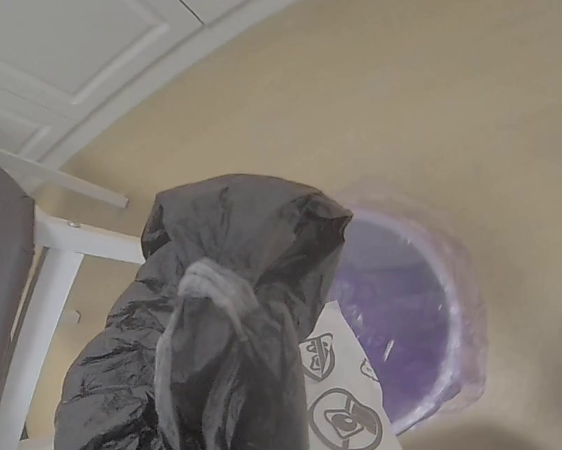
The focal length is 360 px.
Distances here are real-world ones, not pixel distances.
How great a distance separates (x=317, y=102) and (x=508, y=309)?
1.532 ft

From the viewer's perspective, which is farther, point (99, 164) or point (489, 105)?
point (99, 164)

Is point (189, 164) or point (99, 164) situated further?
point (99, 164)

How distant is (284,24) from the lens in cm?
74.3

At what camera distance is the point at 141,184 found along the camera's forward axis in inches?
31.90

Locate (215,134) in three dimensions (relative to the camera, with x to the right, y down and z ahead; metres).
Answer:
(-0.132, -0.192, 0.750)

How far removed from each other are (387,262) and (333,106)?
38.6 centimetres

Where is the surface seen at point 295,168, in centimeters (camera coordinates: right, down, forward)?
(2.8, -10.0, 65.9)

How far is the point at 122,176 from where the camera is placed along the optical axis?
2.774ft

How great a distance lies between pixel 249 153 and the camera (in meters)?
0.705

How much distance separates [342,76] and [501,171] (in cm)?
31.8

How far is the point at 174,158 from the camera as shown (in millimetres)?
784

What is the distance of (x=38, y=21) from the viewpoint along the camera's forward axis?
55.1 cm

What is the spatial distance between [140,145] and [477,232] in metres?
0.737

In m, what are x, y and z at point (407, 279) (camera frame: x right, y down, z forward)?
(0.124, 0.050, 0.347)

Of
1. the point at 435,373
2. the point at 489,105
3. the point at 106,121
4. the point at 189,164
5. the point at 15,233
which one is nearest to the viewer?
the point at 15,233

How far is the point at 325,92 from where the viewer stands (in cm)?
66.9

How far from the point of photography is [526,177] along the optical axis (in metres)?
0.505

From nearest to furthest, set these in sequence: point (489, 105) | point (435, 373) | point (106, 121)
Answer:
1. point (435, 373)
2. point (489, 105)
3. point (106, 121)

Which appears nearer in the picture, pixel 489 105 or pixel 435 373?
pixel 435 373

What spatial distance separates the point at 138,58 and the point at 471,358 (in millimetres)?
819

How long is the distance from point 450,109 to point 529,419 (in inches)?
18.97

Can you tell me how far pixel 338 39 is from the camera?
26.85 inches
